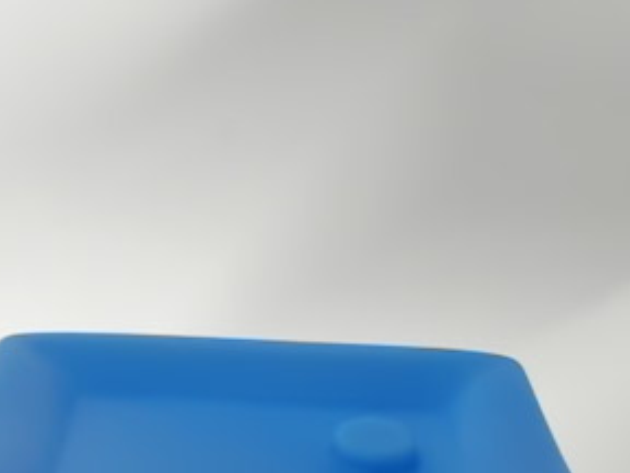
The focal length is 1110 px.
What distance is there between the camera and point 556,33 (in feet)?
0.700

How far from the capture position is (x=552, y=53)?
0.702 feet

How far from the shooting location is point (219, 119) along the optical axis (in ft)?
0.707

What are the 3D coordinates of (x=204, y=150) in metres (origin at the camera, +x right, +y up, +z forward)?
(-0.022, 0.017, 0.217)

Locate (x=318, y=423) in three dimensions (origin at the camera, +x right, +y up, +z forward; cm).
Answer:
(0.0, -1.7, 9.7)

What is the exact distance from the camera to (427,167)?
218 millimetres

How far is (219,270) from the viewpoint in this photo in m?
0.222

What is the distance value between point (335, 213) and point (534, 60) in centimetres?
4.7

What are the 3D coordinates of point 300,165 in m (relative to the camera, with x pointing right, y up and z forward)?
(-0.003, 0.014, 0.218)

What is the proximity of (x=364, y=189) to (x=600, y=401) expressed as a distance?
0.067 meters

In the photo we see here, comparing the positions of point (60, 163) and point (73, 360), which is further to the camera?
point (60, 163)

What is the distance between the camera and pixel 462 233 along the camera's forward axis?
22.1cm

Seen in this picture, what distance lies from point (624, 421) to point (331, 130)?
0.283 ft

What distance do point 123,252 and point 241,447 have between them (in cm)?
13.4

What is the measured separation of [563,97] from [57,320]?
0.109 meters

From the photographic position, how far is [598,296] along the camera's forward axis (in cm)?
22.5

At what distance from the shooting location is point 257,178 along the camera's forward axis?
0.715ft

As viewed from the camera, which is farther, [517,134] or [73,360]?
[517,134]

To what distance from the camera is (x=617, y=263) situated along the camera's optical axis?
223 mm

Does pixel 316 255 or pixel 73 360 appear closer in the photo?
pixel 73 360
